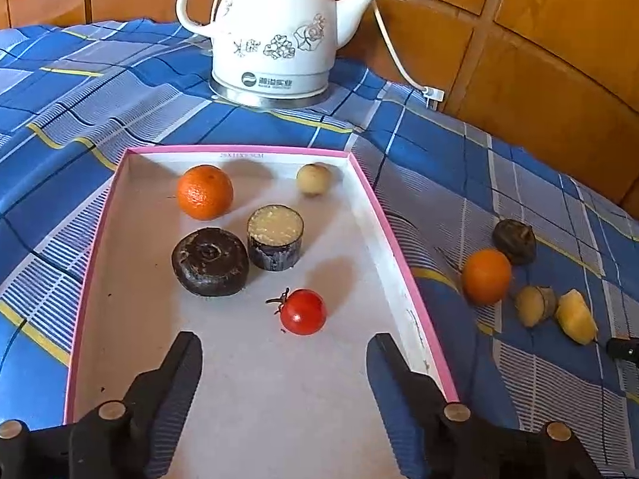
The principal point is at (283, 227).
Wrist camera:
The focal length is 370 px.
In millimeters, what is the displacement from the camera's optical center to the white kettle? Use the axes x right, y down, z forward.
(-5, -221, 335)
